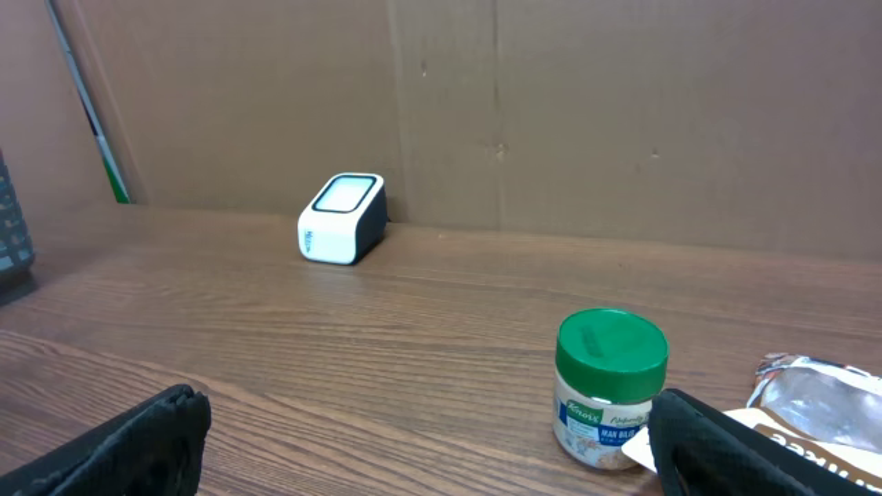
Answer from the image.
* **the jar located at (611, 358) horizontal offset from tool tip:** 0.101 metres right.
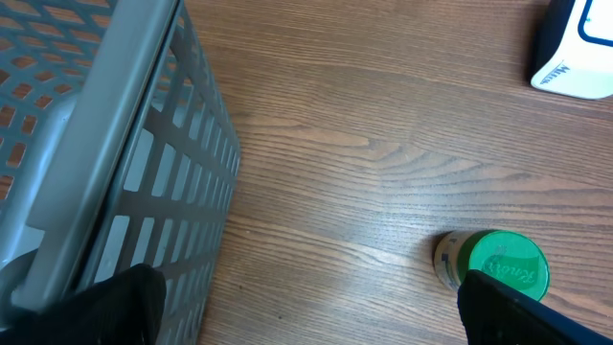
* **the grey plastic basket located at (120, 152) horizontal offset from tool tip:** 0.056 metres left.
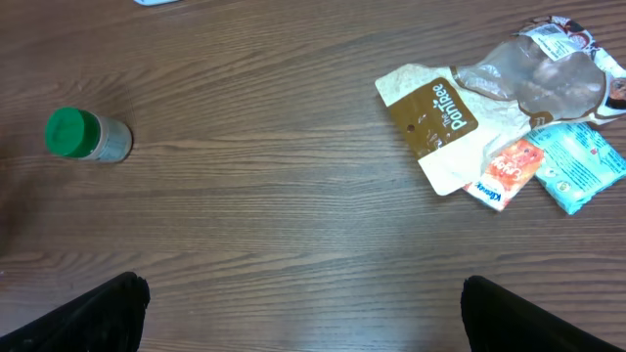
* **the jar horizontal offset from tool tip:** 0.292 metres left.
